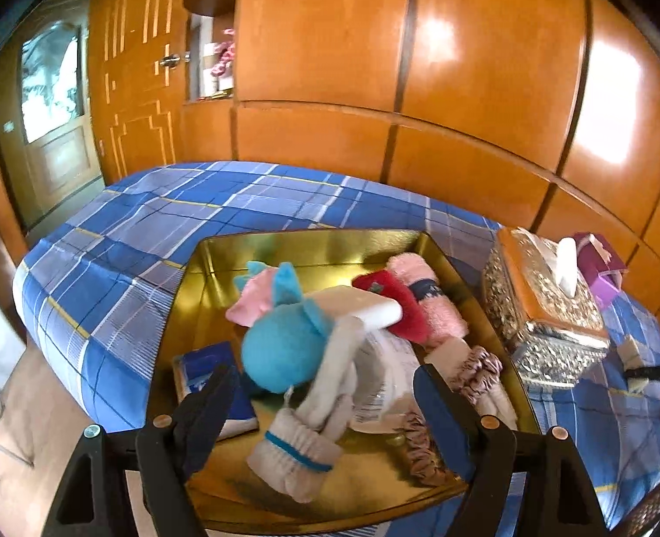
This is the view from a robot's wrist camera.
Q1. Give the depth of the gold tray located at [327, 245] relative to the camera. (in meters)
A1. Approx. 0.321 m.

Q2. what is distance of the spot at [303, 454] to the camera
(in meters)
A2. Approx. 0.130 m.

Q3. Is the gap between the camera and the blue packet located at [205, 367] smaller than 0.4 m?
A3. Yes.

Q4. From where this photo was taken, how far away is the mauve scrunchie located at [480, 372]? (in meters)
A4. Approx. 0.180 m.

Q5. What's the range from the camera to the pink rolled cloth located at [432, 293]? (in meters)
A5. Approx. 0.259 m.

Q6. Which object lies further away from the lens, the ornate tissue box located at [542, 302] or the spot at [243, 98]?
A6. The spot at [243, 98].

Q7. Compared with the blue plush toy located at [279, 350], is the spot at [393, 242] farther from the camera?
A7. Yes.

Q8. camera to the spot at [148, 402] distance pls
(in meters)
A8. Approx. 0.135 m.

